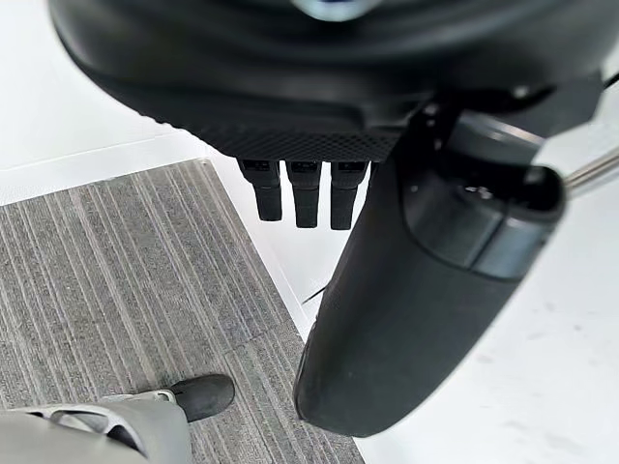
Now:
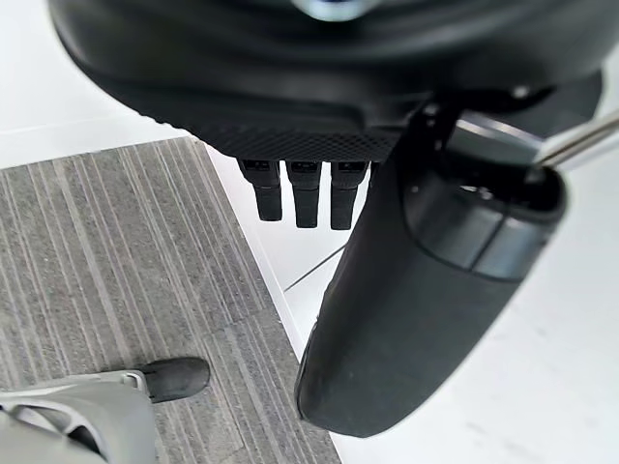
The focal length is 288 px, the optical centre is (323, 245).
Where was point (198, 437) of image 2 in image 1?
[227, 456]
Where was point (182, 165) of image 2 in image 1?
[193, 187]
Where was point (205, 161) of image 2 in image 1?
[215, 182]
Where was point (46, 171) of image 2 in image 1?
[63, 201]
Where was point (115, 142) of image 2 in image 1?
[127, 169]
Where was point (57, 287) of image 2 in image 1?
[81, 314]
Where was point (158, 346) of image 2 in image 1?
[182, 366]
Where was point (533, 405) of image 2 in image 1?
[575, 399]
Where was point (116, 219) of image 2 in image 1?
[134, 244]
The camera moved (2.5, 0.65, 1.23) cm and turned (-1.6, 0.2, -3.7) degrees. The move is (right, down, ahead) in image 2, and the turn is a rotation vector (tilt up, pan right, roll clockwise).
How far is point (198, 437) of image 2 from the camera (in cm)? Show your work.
Same point in image 1: (227, 456)
Lens distortion: small
With the camera's turn undone = (227, 456) rotated by (1.6, -0.2, 3.7) degrees = (215, 438)
Shift in x = 215 − 198 = 17 px
Pixels from centre = 215 − 323 = -108 px
Depth = (focal length × move right − pixels from centre × move ahead) / shift = (288 × 2.5 − (-108) × 1.23) / 17 = (720 − (-132.84)) / 17 = 852.84 / 17 = 50.2 cm
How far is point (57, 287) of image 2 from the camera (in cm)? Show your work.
Same point in image 1: (81, 314)
Lens distortion: small
With the camera's turn undone = (81, 314) rotated by (1.6, -0.2, 3.7) degrees = (77, 290)
Shift in x = 77 − 57 = 20 px
Pixels from centre = 77 − 323 = -246 px
Depth = (focal length × move right − pixels from centre × move ahead) / shift = (288 × 2.5 − (-246) × 1.23) / 20 = (720 − (-302.58)) / 20 = 1022.58 / 20 = 51.1 cm
